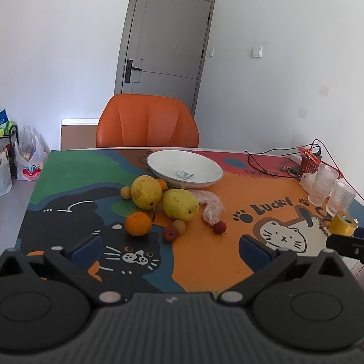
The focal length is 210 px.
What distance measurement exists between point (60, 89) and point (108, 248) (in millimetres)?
1888

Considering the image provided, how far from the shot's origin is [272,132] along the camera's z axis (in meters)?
1.250

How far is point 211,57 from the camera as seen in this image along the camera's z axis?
1814 mm

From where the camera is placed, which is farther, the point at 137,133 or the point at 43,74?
the point at 43,74

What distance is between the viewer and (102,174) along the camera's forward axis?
0.500 meters

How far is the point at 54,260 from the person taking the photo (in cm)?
7.4

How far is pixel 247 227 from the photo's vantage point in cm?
41.6

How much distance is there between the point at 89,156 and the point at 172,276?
0.455 metres

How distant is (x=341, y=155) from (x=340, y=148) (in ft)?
0.126

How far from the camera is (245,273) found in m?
0.305

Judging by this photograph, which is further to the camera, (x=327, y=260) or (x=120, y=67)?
(x=120, y=67)

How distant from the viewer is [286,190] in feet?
2.048

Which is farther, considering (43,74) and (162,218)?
(43,74)

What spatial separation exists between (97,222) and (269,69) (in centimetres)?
141.2

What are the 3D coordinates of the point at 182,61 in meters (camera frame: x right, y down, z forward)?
(0.021, -1.244, 1.897)

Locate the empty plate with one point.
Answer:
(201, 179)

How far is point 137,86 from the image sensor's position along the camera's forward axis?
6.105 feet

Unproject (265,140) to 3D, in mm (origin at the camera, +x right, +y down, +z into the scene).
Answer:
(570, -280, 1313)
